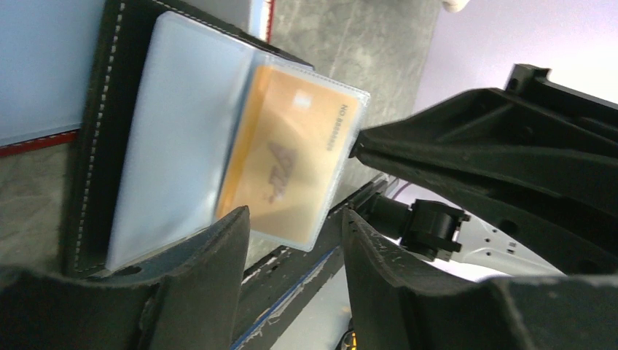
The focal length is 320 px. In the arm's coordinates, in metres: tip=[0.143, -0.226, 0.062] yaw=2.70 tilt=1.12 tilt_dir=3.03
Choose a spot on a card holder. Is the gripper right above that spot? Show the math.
Card holder: pixel (130, 16)
Where the gripper would land: (223, 188)
Gap right in the picture ≈ -0.034 m
Gap up in the picture ≈ 0.087 m
Picture right, in the arm's axes = (cos(yaw), sin(yaw)) = (cos(2.70), sin(2.70)) = (-0.904, 0.427)
Picture up, in the arm's axes = (-sin(yaw), cos(yaw)) = (-0.427, -0.904)
Move = gap right × picture right + gap up × picture up = -0.034 × (-0.904, 0.427) + 0.087 × (-0.427, -0.904) = (-0.006, -0.093) m
New position = tip + move = (0.143, -0.226) + (-0.006, -0.093) = (0.137, -0.319) m
Length of the move = √((-0.006)² + (-0.093)²) = 0.093 m
Lined up (within 0.02 m)? 0.093 ≥ 0.02, so no
